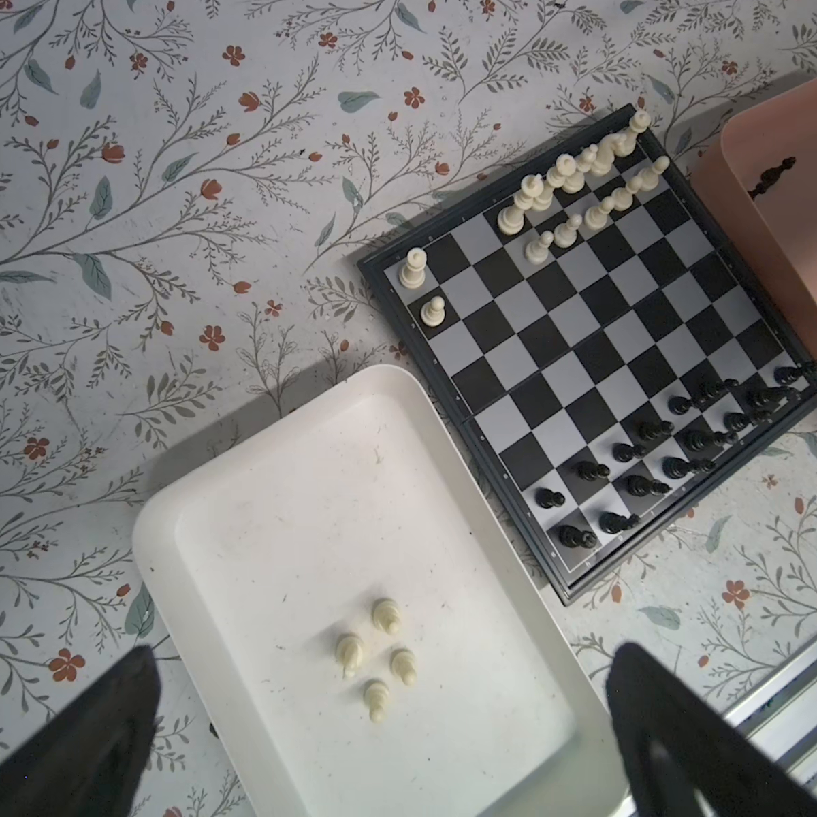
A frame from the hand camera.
Question: From the camera's view, which way, right or left, would the black pawn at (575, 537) need to slide to meet the gripper?
A. right B. left
Answer: B

Question: Pushed sideways the long way to the frame's border, which border does the black pawn hit, left or right?
A. left B. right
Answer: A

